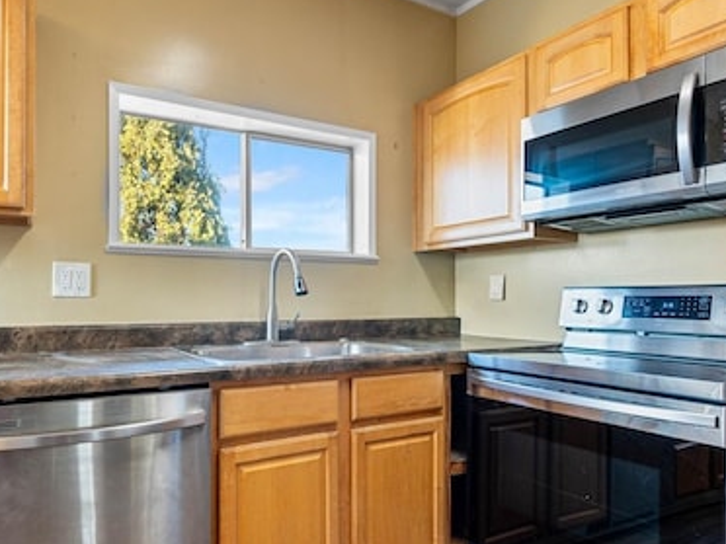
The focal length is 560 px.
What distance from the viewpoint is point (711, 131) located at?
1789 mm

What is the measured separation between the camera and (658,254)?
2.23 meters

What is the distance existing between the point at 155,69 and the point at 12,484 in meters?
1.60

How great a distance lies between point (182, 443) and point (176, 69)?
4.94 feet

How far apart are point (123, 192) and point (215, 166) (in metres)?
0.42

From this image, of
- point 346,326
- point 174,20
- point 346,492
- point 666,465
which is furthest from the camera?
point 346,326

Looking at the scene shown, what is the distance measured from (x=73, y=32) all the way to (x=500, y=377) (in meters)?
1.96

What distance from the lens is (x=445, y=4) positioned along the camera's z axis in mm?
3118

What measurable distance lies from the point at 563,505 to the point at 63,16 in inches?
93.1

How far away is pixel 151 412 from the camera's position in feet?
4.61

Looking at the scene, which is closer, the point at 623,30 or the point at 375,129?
the point at 623,30

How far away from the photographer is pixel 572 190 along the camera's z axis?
215 centimetres

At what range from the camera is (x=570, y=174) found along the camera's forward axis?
7.11 ft

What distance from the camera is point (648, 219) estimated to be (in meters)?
2.17

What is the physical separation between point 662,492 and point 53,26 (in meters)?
2.39

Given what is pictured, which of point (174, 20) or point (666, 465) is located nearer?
point (666, 465)

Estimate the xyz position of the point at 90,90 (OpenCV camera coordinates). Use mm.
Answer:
(-1012, -671, 1978)

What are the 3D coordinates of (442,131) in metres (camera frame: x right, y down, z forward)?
(0.36, -0.67, 2.81)

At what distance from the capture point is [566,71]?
7.41 feet

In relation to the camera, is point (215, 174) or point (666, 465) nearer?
point (666, 465)

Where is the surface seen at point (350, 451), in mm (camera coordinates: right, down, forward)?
(-50, 595, 1831)

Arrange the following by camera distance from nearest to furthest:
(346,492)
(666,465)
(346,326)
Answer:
(666,465)
(346,492)
(346,326)

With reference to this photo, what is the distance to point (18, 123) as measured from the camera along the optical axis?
5.06 ft
